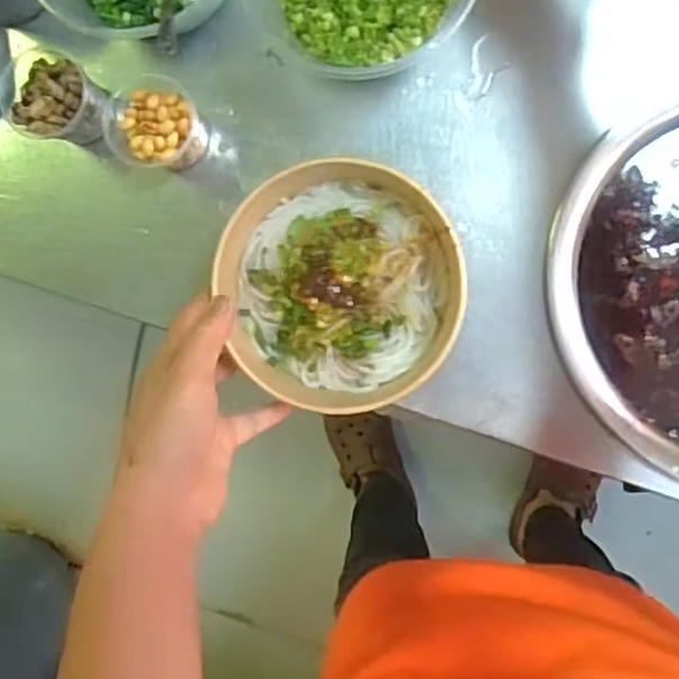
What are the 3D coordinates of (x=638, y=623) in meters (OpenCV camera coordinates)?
(0.244, 0.230, 0.637)

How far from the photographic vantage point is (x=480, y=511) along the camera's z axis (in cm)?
125.6

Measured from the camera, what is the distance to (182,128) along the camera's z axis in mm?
457

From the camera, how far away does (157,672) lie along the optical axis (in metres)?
0.331

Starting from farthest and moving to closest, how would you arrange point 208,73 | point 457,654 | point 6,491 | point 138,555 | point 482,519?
point 6,491
point 482,519
point 457,654
point 208,73
point 138,555

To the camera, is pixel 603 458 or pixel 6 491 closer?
pixel 603 458

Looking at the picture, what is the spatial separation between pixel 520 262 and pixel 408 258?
0.084 m

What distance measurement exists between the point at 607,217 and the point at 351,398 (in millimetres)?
211

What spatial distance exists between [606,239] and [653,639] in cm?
33.2

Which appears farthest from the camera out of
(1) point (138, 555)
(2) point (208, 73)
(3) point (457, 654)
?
(3) point (457, 654)

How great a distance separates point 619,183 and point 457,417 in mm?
190

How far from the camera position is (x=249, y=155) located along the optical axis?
1.659ft

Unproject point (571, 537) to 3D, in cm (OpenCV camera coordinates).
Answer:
(32.9, 27.7, 109.0)

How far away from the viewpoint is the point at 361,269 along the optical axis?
0.432 m

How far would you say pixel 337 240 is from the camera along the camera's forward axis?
43.9 cm

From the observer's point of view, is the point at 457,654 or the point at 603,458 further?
the point at 457,654

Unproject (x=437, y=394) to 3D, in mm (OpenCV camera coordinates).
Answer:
(64, 35, 488)

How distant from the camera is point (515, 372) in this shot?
19.08 inches

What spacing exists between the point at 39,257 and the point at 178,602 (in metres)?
0.299

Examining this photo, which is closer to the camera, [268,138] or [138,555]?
[138,555]

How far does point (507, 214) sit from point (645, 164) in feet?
0.333

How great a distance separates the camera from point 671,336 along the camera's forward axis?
19.77 inches

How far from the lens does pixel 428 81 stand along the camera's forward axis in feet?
1.574
